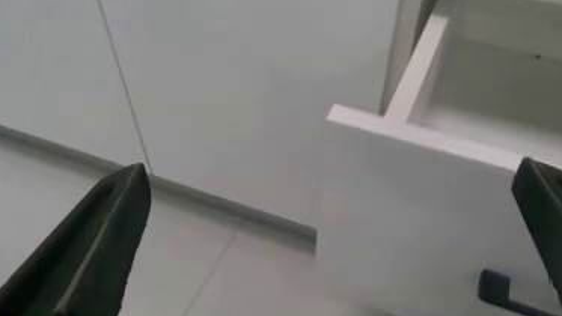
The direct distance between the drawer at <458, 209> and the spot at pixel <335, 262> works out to 13.7 centimetres.
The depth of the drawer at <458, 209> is 34.1 centimetres.
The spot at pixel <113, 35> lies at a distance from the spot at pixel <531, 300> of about 60.5 centimetres.
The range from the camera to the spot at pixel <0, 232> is 93.5 centimetres.
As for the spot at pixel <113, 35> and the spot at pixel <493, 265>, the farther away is the spot at pixel <113, 35>.
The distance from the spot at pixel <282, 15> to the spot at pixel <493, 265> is 36.0 centimetres.
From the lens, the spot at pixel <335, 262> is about 44.1 centimetres away.
